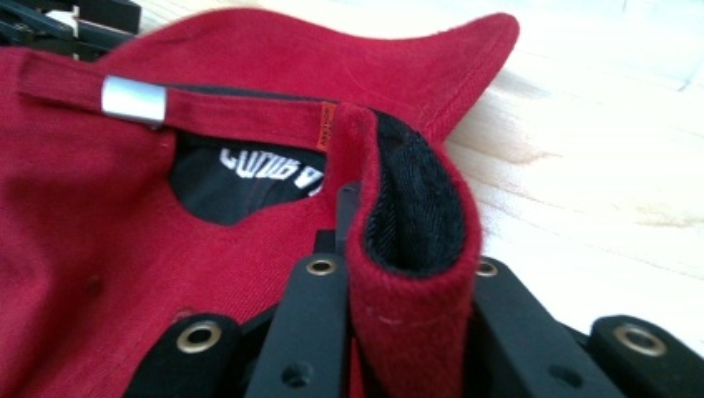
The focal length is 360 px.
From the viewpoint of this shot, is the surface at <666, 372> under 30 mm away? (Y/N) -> N
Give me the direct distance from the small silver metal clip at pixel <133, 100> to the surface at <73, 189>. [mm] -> 45 mm
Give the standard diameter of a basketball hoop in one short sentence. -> A standard basketball hoop is 18 inches, or about 46 cm, in diameter.
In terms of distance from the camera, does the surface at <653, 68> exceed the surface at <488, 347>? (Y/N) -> Y
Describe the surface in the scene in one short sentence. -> The surface is pale wood with a visible grain.
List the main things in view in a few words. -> Red cap, black gripper, light wooden surface
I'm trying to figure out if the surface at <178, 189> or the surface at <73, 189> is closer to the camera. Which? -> The surface at <73, 189>
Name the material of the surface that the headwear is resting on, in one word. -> Wood
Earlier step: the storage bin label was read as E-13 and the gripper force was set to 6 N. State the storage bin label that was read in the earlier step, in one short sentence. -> The storage bin label was read as E-13.
